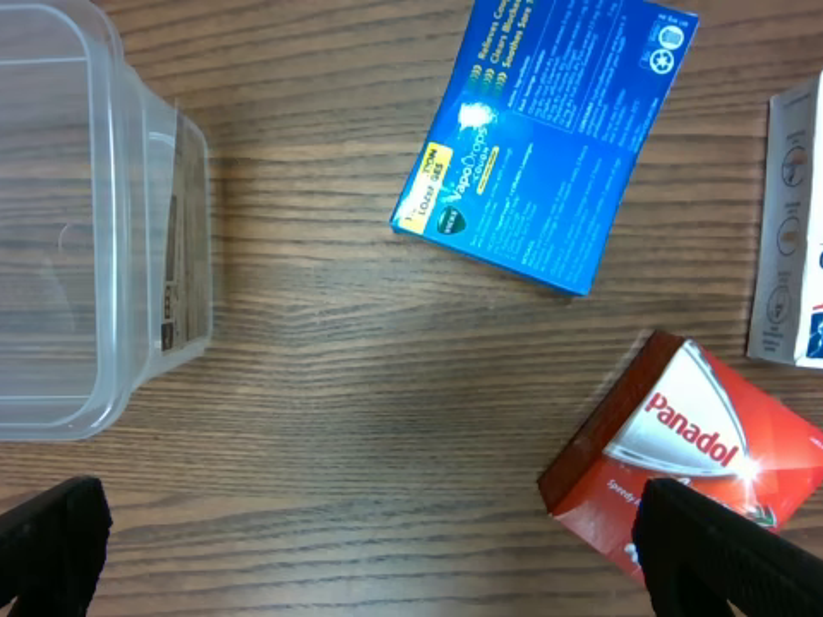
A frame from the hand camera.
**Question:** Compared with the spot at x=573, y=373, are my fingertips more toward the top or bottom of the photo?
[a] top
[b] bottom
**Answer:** b

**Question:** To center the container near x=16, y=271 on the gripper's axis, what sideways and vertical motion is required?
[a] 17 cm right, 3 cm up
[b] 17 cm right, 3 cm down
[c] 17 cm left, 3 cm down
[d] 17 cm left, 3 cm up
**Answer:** c

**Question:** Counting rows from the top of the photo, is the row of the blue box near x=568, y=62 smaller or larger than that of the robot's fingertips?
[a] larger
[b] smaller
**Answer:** b

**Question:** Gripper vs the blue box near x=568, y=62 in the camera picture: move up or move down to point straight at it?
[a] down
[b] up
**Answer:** b

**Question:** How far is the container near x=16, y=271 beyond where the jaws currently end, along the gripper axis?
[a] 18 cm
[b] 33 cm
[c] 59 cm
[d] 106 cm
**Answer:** a

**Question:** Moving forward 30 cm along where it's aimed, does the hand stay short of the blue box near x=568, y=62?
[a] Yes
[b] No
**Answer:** b

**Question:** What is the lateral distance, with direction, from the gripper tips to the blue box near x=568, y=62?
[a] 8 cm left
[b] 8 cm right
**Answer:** b

